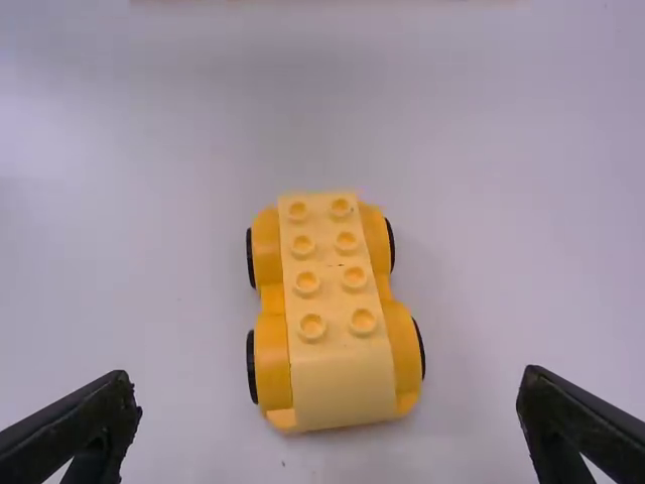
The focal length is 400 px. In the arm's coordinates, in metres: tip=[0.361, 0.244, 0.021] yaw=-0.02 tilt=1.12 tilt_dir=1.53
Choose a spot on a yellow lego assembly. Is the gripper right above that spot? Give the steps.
Yellow lego assembly: pixel (337, 358)
Going straight down, the gripper lands at: (323, 430)
Gap right in the picture: about 0.004 m
Gap up in the picture: about 0.016 m
Picture right, in the arm's axes = (cos(yaw), sin(yaw)) = (cos(-0.02), sin(-0.02)) = (1.000, -0.020)
Picture up, in the arm's axes = (-sin(yaw), cos(yaw)) = (0.020, 1.000)
Move = gap right * picture right + gap up * picture up = 0.004 * (1.000, -0.020) + 0.016 * (0.020, 1.000) = (0.004, 0.016) m
Target = tip + move = (0.361, 0.244) + (0.004, 0.016) = (0.365, 0.260) m
Distance to move = sqrt(0.004^2 + 0.016^2) = 0.016 m
Lined up (within 0.02 m)? 0.016 < 0.02, so yes
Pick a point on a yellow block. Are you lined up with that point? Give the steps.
Yellow block: pixel (344, 380)
Going straight down, the gripper lands at: (323, 430)
Gap right in the picture: about 0.006 m
Gap up in the picture: about 0.010 m
Picture right, in the arm's axes = (cos(yaw), sin(yaw)) = (cos(-0.02), sin(-0.02)) = (1.000, -0.020)
Picture up, in the arm's axes = (-sin(yaw), cos(yaw)) = (0.020, 1.000)
Move = gap right * picture right + gap up * picture up = 0.006 * (1.000, -0.020) + 0.010 * (0.020, 1.000) = (0.006, 0.010) m
Target = tip + move = (0.361, 0.244) + (0.006, 0.010) = (0.367, 0.254) m
Distance to move = sqrt(0.006^2 + 0.010^2) = 0.012 m
Lined up (within 0.02 m)? 0.012 < 0.02, so yes
